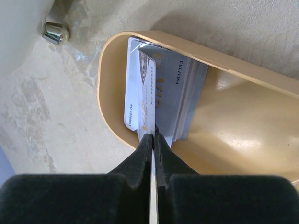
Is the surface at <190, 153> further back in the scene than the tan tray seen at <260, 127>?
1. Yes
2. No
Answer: 1
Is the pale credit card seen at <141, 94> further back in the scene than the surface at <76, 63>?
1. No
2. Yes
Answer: 1
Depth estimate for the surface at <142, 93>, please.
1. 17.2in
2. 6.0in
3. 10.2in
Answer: 2
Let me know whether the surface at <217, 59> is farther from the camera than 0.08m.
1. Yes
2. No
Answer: 1
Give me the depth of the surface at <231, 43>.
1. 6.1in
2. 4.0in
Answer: 1
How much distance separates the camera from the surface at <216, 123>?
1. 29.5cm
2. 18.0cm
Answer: 2
